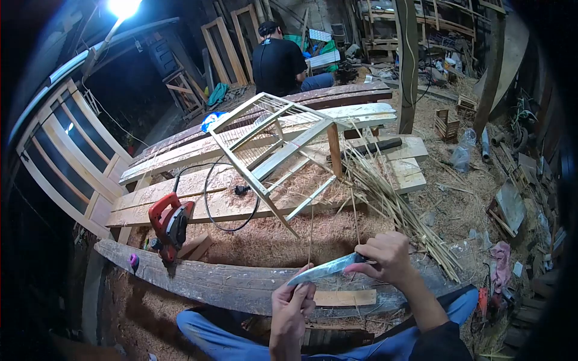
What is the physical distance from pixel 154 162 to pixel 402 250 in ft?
4.360

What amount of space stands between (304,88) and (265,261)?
1321mm

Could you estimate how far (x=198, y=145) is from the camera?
90.2 cm

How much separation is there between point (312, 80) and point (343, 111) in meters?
0.898

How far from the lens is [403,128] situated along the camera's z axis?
41.26 inches

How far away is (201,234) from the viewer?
1038 millimetres

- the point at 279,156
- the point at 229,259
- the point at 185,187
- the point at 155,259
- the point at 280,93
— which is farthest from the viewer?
the point at 280,93

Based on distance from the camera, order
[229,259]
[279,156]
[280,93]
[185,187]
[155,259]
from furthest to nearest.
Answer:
[280,93]
[229,259]
[185,187]
[155,259]
[279,156]

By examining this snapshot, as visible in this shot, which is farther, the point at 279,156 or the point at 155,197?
the point at 155,197

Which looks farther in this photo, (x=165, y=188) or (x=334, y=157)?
(x=165, y=188)

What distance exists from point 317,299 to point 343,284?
68 mm

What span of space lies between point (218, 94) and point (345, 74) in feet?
6.365

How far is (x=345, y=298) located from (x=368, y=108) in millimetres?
721

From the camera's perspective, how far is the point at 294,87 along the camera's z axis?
131.7 centimetres

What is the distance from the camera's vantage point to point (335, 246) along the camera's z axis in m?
0.849

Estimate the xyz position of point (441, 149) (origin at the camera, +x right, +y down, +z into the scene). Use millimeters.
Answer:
(1212, -266, 1087)

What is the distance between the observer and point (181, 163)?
924 millimetres

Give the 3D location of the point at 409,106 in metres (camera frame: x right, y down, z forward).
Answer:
(0.779, -0.499, 0.941)

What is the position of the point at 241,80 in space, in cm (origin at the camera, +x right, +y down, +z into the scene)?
(-80.6, -172.5, 268.3)

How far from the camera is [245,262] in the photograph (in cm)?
86.4

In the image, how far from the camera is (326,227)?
0.925 meters

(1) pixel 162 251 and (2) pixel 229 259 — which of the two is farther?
(2) pixel 229 259

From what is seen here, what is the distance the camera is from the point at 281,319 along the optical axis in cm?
23.2
